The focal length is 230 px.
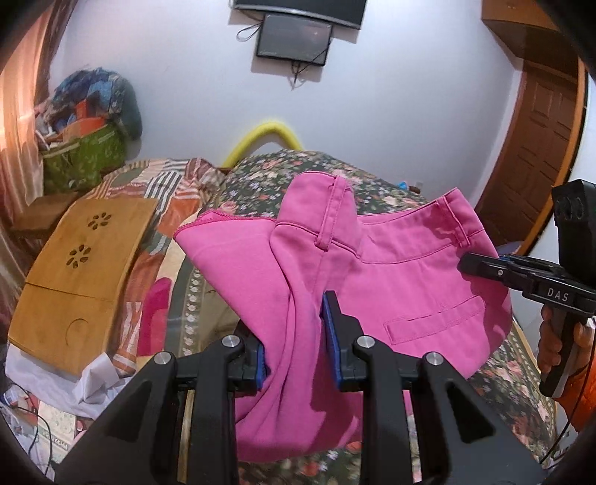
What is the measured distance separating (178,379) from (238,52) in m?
1.468

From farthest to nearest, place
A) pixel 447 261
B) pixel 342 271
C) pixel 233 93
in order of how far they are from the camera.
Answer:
pixel 233 93 → pixel 447 261 → pixel 342 271

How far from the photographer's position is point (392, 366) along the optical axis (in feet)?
0.209

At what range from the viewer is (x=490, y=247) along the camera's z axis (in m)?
0.145

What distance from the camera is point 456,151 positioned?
5.153ft

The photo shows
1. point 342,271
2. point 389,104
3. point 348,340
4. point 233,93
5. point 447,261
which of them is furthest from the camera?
point 389,104

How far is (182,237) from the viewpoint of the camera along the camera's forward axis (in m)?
0.122

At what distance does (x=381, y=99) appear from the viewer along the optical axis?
4.111 ft

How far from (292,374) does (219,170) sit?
0.850 meters

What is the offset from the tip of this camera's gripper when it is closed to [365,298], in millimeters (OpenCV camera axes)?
(42, 2, 6)

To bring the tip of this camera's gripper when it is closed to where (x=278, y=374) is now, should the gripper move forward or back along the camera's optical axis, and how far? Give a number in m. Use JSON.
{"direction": "back", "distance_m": 0.041}

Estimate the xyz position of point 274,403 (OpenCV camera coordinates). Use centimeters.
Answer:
(-1.1, 7.3, 8.4)

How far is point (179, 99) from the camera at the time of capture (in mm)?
1055

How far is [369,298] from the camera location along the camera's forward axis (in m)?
0.138

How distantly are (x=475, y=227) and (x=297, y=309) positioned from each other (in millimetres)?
162

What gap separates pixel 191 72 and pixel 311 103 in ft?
2.547

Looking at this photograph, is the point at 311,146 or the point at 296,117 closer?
the point at 296,117

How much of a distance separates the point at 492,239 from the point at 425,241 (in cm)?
232.5

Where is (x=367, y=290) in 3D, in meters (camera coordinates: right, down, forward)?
(0.044, 0.032, 0.140)

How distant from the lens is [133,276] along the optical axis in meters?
0.395

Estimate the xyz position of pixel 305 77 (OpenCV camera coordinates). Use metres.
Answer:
(0.038, -0.975, 1.122)

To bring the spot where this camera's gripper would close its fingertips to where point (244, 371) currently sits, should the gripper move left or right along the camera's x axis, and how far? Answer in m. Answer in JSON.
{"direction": "left", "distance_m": 0.019}

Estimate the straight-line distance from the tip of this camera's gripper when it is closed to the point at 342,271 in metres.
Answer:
0.030

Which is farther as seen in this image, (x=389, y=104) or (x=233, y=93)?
(x=389, y=104)

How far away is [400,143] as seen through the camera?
148.9 centimetres

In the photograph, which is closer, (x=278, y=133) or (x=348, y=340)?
(x=348, y=340)

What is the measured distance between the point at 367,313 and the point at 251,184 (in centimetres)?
52.8
